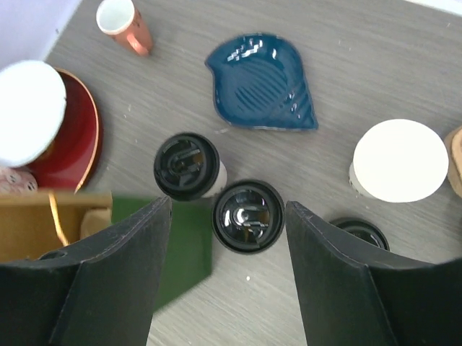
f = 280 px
The blue dish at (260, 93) lies to the gripper's right.
The camera is separated from the black sip lid at (362, 228) by 36.7cm.
In the left-right direction, the black sip lid at (362, 228) is displaced from the claw by 17.2cm right.
The axial distance from the jaws to the blue dish is 30.8cm.
